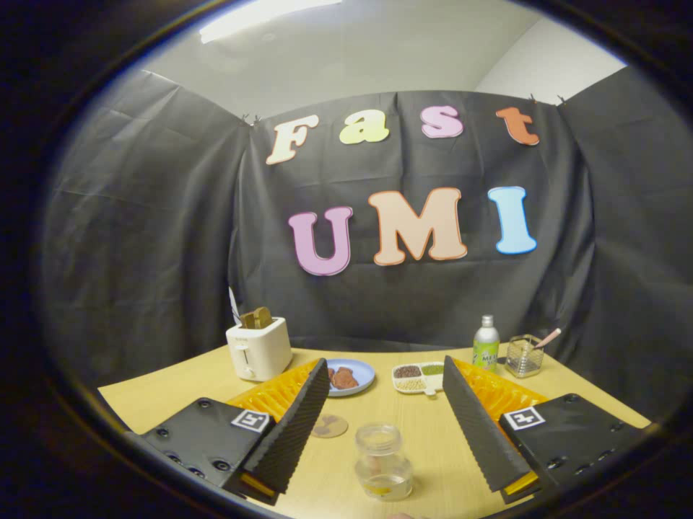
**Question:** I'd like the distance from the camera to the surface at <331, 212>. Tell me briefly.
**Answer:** Estimated at 923 millimeters.

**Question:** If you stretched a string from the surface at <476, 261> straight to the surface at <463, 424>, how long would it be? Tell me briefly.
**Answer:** Best guess: 784 millimeters.

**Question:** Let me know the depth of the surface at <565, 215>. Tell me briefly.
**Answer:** Roughly 590 millimeters.

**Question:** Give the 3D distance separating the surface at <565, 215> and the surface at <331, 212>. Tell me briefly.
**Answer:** Around 931 millimeters.

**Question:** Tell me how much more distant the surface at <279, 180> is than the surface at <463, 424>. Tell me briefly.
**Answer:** It's 940 millimeters deeper.

